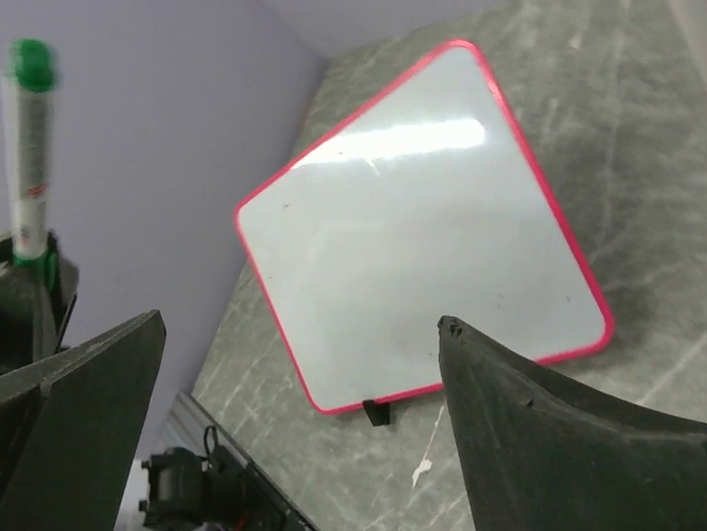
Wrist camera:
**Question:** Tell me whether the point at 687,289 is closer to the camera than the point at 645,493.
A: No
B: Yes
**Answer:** A: No

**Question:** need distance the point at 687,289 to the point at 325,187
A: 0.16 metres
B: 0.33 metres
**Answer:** B: 0.33 metres

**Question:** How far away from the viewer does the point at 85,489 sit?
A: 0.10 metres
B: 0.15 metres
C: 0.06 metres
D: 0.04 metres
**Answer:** A: 0.10 metres

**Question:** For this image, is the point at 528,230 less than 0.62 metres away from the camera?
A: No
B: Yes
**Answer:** B: Yes

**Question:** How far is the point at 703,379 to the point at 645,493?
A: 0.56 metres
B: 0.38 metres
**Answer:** B: 0.38 metres

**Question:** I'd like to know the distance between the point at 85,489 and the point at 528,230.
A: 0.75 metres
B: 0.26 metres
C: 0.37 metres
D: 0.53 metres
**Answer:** C: 0.37 metres

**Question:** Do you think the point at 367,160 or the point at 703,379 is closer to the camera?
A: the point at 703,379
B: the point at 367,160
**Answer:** A: the point at 703,379

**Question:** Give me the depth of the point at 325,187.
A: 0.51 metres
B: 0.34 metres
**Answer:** A: 0.51 metres

